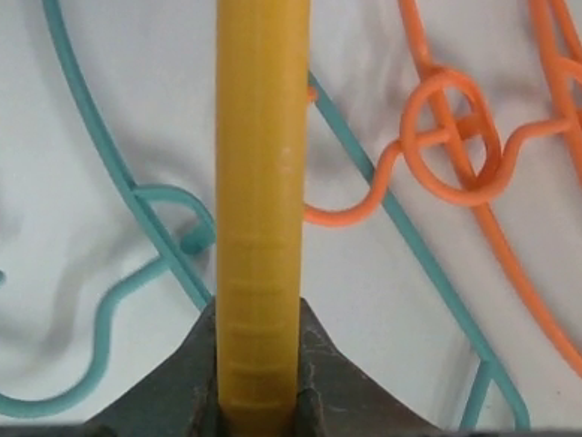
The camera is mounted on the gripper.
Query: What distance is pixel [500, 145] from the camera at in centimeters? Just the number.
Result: 30.3
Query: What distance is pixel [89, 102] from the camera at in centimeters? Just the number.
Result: 26.7
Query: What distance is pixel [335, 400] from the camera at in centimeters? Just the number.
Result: 8.7
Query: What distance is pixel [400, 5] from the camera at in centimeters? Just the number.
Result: 30.7
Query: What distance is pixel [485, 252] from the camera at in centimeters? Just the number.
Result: 31.2
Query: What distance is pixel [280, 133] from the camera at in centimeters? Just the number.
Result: 7.8
